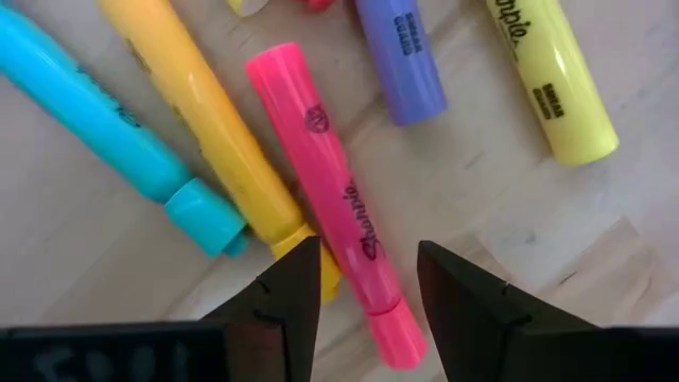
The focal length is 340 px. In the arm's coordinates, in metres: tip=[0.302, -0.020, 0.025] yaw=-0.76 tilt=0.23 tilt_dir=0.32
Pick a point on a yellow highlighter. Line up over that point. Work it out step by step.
Yellow highlighter: at (212, 138)
Where the gripper would land: (371, 249)
Offset right in the picture ≈ -0.049 m
Offset up in the picture ≈ 0.037 m
Picture right, in the arm's axes = (cos(yaw), sin(yaw)) = (cos(-0.76), sin(-0.76)) = (0.725, -0.689)
Picture up, in the arm's axes = (-sin(yaw), cos(yaw)) = (0.689, 0.725)
Move = offset right × picture right + offset up × picture up = -0.049 × (0.725, -0.689) + 0.037 × (0.689, 0.725) = (-0.010, 0.061) m
Target = tip + move = (0.302, -0.020) + (-0.010, 0.061) = (0.292, 0.041) m
Length of the move = √((-0.010)² + 0.061²) = 0.062 m
Lined up before the move (within 0.02 m)? 0.062 ≥ 0.02, so no
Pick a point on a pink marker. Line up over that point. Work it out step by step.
Pink marker: at (338, 196)
Where the gripper would land: (371, 249)
Offset right in the picture ≈ -0.011 m
Offset up in the picture ≈ 0.019 m
Picture right, in the arm's axes = (cos(yaw), sin(yaw)) = (cos(-0.76), sin(-0.76)) = (0.725, -0.689)
Picture up, in the arm's axes = (-sin(yaw), cos(yaw)) = (0.689, 0.725)
Move = offset right × picture right + offset up × picture up = -0.011 × (0.725, -0.689) + 0.019 × (0.689, 0.725) = (0.005, 0.021) m
Target = tip + move = (0.302, -0.020) + (0.005, 0.021) = (0.307, 0.001) m
Length of the move = √(0.005² + 0.021²) = 0.022 m
Lined up before the move (within 0.02 m)? 0.022 ≥ 0.02, so no
